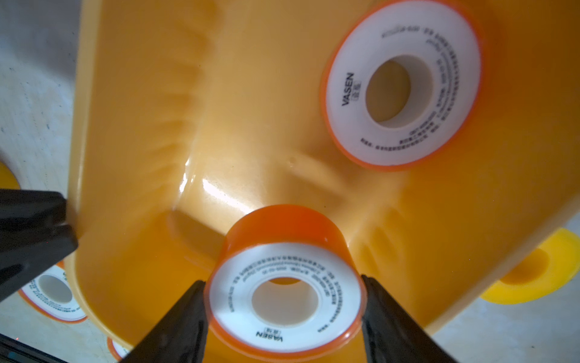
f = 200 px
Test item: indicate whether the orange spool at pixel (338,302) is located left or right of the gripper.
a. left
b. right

b

